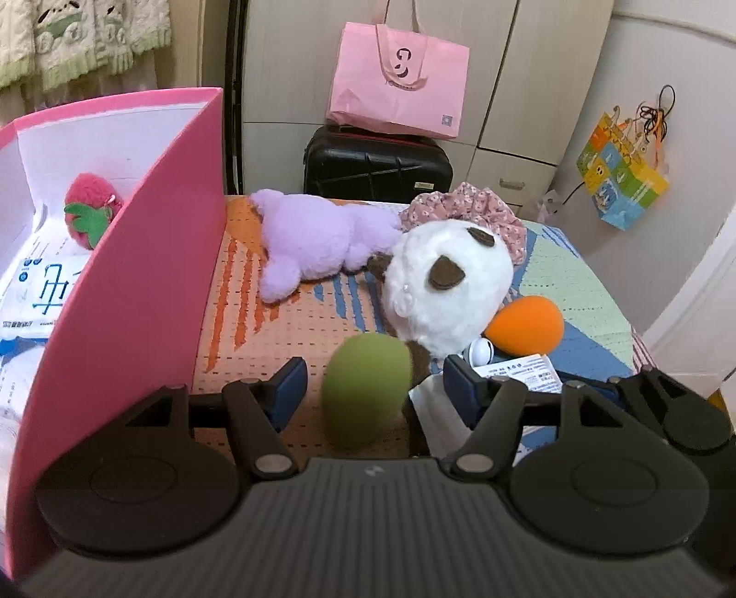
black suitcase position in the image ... (375, 161)
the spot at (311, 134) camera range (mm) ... 872
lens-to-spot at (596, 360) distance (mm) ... 212
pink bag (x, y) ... (397, 87)
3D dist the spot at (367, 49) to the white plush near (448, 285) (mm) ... 735
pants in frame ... no
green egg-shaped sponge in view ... yes
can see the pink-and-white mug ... no
